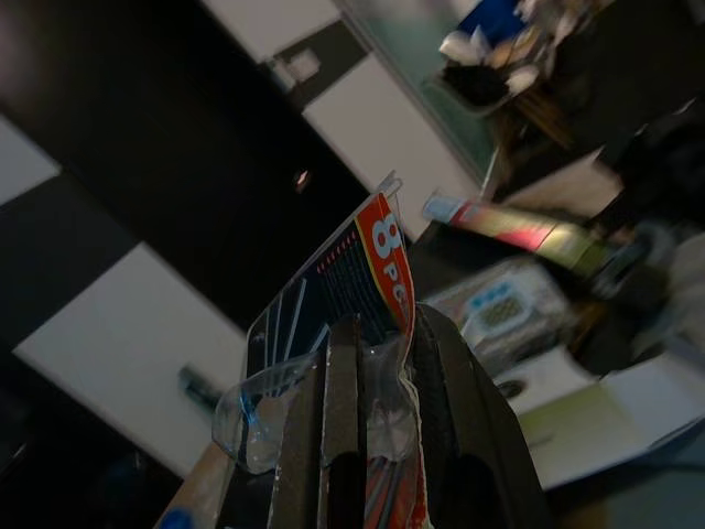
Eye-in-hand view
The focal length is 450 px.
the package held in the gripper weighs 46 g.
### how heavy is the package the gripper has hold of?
46 g

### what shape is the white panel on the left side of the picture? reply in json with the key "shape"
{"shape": "rectangle"}

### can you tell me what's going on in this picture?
a dark gripper is holding up a torn-looking plastic and card package, with a blurry, cluttered workspace tilted behind it.

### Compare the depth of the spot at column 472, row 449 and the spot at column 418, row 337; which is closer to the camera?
The spot at column 472, row 449.

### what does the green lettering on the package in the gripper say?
the lettering isn't green, it's white on a red strip and reads 8 pc.

